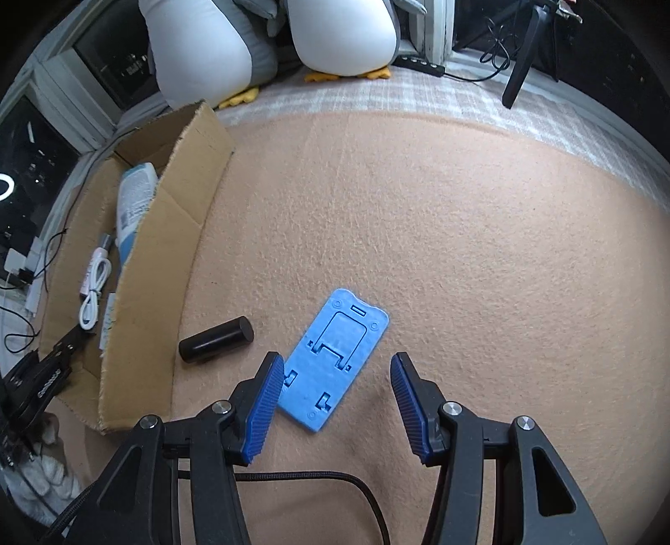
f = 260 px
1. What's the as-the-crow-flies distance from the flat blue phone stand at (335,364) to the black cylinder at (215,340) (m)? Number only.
0.072
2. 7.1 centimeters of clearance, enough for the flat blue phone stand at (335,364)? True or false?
true
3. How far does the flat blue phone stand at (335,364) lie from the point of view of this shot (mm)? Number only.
135
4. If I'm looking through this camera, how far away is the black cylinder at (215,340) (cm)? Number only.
14.1
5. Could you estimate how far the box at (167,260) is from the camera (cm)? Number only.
14.3
